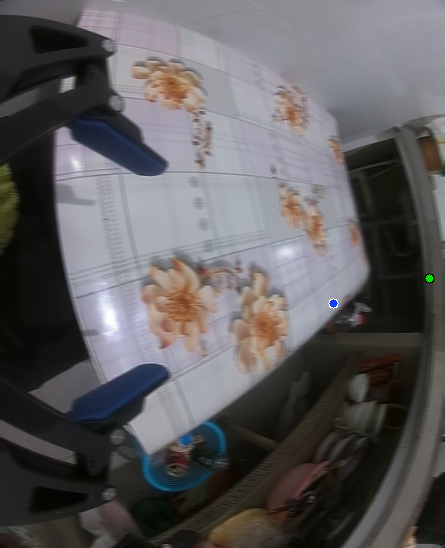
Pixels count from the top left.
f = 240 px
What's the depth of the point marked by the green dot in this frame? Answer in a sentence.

The range from the camera to the point marked by the green dot is 32.7 inches.

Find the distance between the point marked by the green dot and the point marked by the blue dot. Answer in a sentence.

The point marked by the blue dot lies at a distance from the point marked by the green dot of about 34.4 inches.

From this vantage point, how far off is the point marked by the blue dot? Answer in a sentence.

The photo places the point marked by the blue dot at a depth of 18.2 inches.

